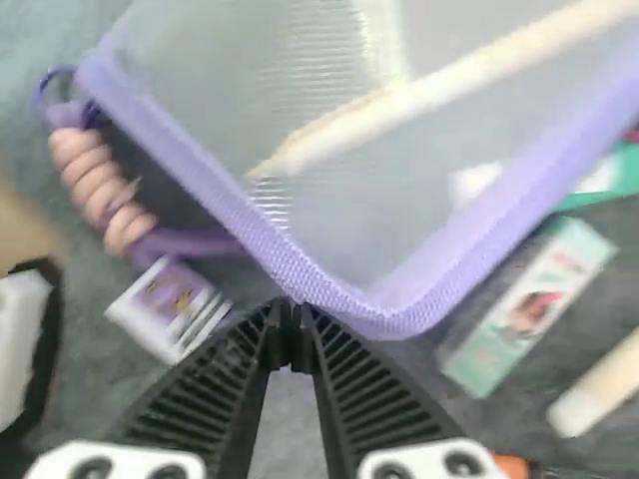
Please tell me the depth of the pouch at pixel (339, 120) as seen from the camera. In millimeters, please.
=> 153 mm.
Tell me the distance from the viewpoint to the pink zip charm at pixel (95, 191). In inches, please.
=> 6.2 in.
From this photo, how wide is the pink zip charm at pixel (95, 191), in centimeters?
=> 2.0 cm.
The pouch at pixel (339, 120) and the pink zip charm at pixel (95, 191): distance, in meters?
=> 0.088 m.
